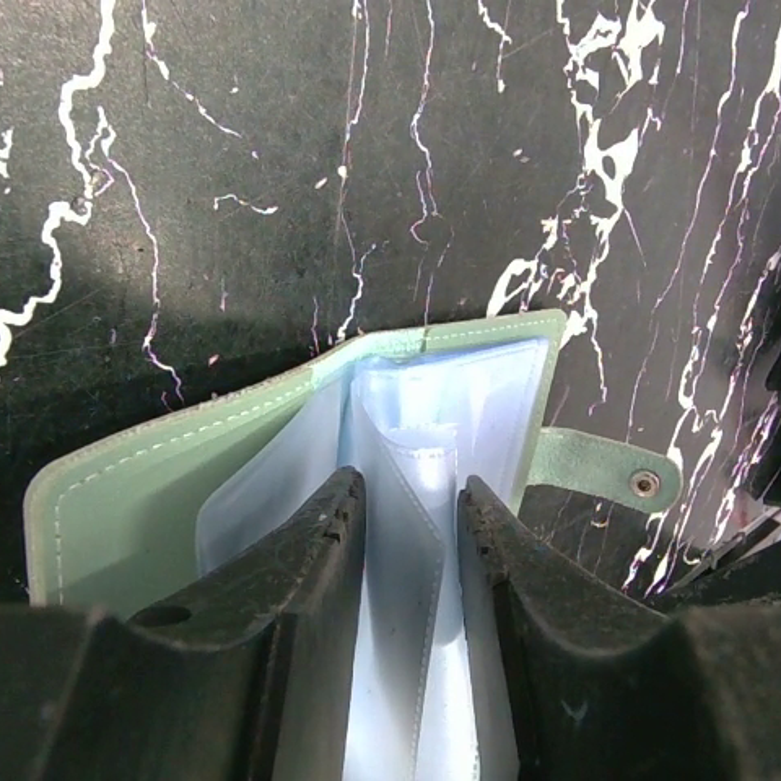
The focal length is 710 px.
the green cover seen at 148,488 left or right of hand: Left.
